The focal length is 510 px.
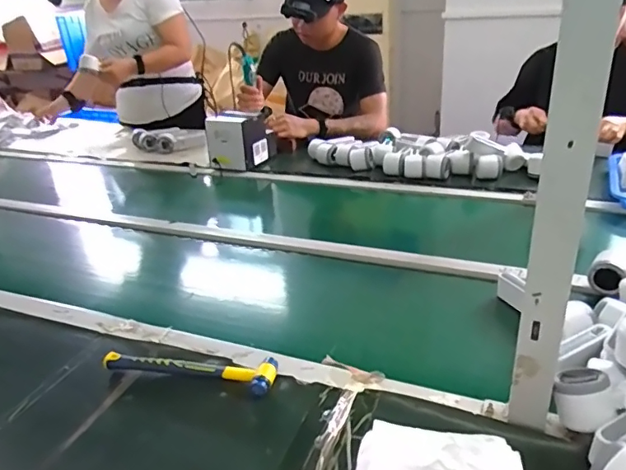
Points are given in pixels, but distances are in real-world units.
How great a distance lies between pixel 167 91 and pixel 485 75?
1498mm

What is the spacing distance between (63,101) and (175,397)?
1.73 meters

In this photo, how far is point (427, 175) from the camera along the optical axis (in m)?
1.31

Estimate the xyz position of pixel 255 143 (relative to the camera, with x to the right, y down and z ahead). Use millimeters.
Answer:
(-164, -264, 1457)

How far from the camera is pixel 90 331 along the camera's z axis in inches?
32.14

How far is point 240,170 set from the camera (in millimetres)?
1437

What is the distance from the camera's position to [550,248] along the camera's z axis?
0.47 metres

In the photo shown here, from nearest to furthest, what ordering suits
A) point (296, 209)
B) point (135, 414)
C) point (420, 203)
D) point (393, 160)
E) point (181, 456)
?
point (181, 456), point (135, 414), point (393, 160), point (296, 209), point (420, 203)

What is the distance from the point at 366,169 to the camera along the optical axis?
4.541ft

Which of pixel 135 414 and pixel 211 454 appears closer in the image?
pixel 211 454

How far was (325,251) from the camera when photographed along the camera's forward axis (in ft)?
3.31

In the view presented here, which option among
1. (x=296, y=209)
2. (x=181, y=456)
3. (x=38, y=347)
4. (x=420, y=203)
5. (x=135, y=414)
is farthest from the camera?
(x=420, y=203)

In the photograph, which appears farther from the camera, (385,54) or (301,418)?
(385,54)

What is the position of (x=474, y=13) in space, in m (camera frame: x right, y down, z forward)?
(0.727, -0.993, 2.279)

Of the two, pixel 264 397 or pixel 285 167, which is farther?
pixel 285 167

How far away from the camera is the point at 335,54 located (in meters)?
1.80

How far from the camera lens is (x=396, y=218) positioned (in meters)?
2.31

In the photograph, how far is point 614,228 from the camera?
1.10 meters

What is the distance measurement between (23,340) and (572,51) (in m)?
0.84

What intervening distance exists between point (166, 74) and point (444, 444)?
1.64m

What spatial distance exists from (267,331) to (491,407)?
1653mm

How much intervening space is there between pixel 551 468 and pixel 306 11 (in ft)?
4.34

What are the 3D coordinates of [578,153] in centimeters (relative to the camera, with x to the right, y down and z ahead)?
(22.5, -6.9, 42.9)
